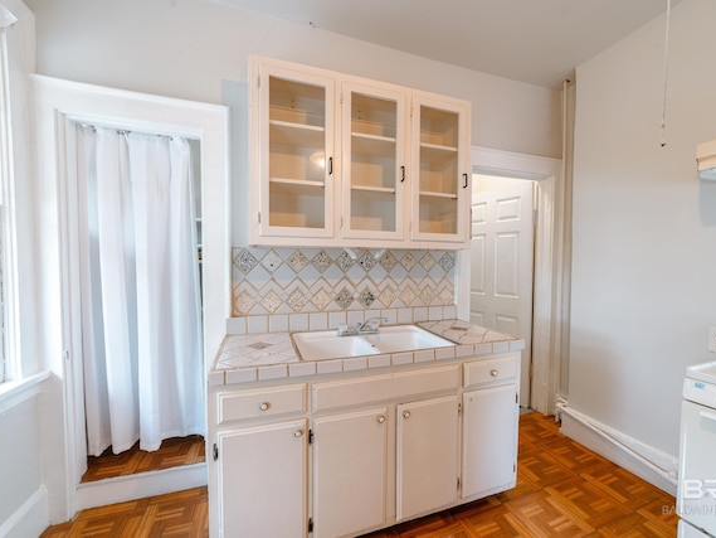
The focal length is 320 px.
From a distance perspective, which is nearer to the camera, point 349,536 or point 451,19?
point 349,536

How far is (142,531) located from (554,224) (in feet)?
10.3

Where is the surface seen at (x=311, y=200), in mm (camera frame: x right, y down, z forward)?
(-242, -359, 1679)

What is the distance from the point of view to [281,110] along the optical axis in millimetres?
1642

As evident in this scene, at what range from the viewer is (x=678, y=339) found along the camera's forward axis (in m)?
1.68

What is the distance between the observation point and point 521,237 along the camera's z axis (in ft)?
8.70

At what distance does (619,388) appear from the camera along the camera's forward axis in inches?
77.6

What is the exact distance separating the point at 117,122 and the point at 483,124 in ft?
7.32

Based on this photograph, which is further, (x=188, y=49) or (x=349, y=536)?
(x=188, y=49)

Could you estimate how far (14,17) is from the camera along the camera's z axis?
1382mm

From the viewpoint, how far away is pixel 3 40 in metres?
1.39

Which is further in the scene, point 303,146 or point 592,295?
point 592,295

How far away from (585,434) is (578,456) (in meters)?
0.19

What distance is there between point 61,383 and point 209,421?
94cm

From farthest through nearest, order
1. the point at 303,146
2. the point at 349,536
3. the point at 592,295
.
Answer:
1. the point at 592,295
2. the point at 303,146
3. the point at 349,536

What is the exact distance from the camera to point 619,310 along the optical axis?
1.97 m

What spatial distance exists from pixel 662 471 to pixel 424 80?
9.04 feet

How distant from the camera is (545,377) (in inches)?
99.6

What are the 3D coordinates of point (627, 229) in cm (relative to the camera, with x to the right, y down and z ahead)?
(170, -25, 192)

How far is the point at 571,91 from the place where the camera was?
2359 millimetres

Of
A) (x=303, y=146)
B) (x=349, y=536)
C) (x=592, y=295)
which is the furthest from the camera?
(x=592, y=295)

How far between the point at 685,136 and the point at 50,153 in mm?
3222

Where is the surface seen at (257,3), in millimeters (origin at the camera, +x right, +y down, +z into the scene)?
(-536, -1424, 1715)
